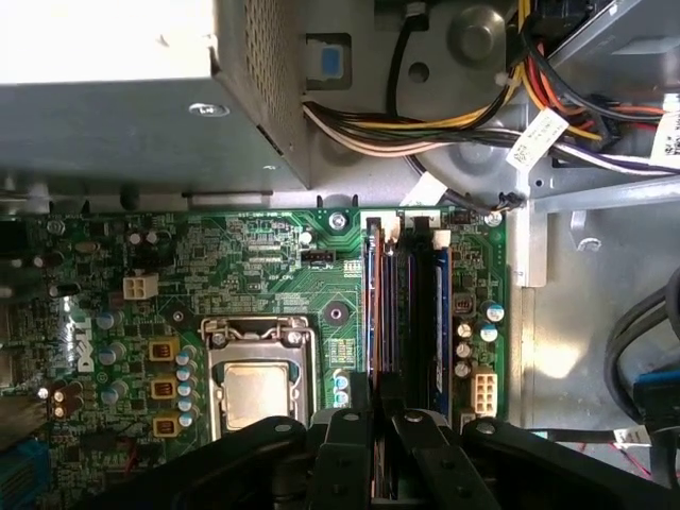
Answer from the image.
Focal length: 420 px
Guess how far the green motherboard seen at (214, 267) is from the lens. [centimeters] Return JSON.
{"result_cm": 19.7}
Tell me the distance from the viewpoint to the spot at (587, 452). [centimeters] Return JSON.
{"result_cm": 22.0}
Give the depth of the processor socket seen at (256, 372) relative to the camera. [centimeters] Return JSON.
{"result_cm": 19.6}
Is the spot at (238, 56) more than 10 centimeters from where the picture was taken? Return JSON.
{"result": false}
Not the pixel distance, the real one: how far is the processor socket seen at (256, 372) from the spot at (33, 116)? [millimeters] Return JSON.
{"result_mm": 149}
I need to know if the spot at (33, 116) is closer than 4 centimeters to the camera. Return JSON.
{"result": false}
